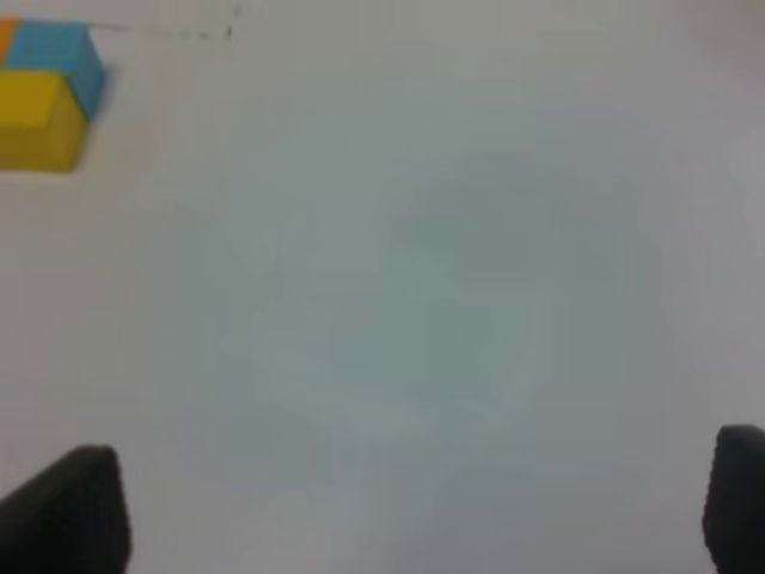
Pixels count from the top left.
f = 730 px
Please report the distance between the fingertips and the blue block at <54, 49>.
39.8 centimeters.

